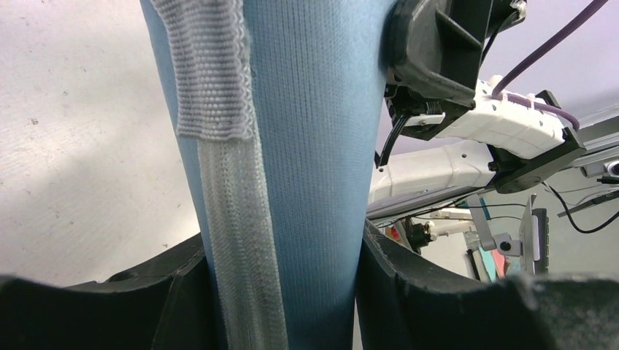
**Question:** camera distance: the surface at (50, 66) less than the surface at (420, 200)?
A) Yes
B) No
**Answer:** A

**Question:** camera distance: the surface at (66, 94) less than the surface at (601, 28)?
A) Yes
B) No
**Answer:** A

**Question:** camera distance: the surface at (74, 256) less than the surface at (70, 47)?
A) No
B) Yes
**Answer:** B

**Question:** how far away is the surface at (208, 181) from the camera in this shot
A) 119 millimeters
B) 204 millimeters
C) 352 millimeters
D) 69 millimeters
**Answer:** D

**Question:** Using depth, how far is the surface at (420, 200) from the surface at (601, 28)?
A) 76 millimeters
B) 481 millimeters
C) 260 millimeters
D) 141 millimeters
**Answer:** B

